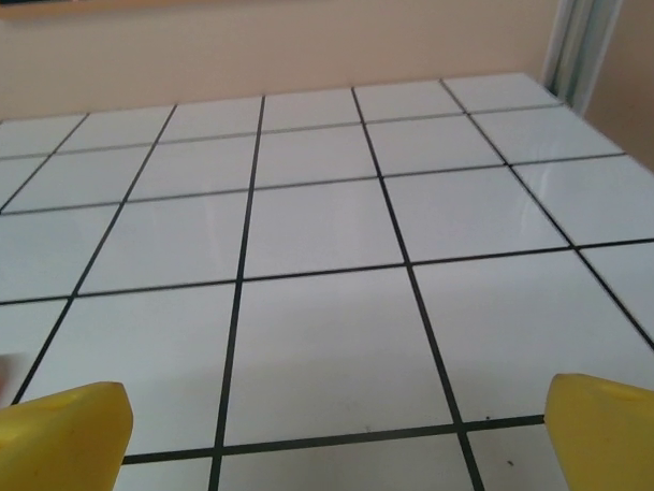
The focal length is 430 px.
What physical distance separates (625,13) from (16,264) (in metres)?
0.556

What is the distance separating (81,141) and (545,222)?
42.3 centimetres

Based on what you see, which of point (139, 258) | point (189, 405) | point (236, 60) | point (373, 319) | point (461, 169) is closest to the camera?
point (189, 405)

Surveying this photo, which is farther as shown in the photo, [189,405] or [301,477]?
[189,405]

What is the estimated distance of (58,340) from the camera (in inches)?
8.82

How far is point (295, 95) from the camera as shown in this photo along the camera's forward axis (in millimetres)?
474

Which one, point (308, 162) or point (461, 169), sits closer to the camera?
point (461, 169)

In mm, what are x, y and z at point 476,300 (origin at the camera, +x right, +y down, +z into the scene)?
(80, 29, 226)

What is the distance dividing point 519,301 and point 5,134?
1.697ft

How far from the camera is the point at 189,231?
0.290m

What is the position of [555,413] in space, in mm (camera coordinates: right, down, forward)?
(48, 35, 88)

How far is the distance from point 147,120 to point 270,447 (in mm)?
386

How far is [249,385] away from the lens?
0.642ft

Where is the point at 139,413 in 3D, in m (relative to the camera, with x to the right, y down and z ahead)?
(-0.084, 0.075, 0.188)

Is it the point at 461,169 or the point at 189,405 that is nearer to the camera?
the point at 189,405

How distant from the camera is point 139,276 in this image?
10.19 inches

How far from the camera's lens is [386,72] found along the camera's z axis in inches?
18.66

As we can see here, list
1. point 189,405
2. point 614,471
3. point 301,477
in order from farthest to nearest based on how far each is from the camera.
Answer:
point 189,405
point 301,477
point 614,471

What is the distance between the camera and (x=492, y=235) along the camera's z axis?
0.266 m

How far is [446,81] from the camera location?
1.555 ft

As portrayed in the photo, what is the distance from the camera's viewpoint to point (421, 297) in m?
0.231

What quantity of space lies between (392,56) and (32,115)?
0.412 m

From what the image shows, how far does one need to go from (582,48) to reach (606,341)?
37.4 cm
